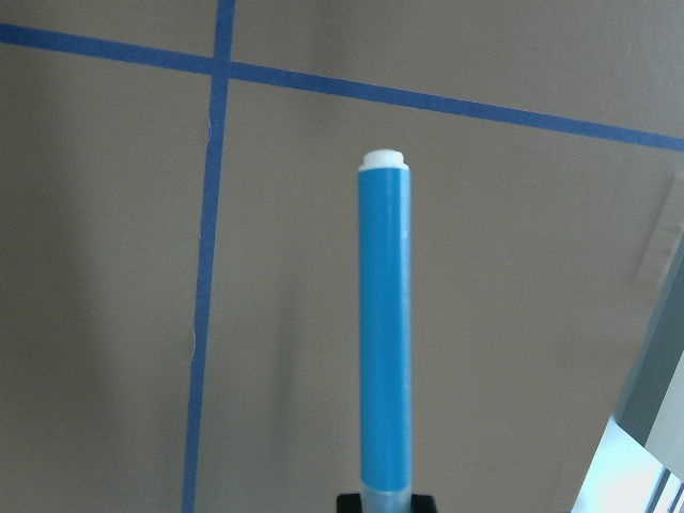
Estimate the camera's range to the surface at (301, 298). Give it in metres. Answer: 0.372 metres
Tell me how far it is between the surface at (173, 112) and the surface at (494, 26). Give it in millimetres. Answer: 217 millimetres
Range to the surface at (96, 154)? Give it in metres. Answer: 0.303 metres
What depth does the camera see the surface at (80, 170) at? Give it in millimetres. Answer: 304 millimetres
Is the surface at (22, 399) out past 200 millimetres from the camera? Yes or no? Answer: Yes
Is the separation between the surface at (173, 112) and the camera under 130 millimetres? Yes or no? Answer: No
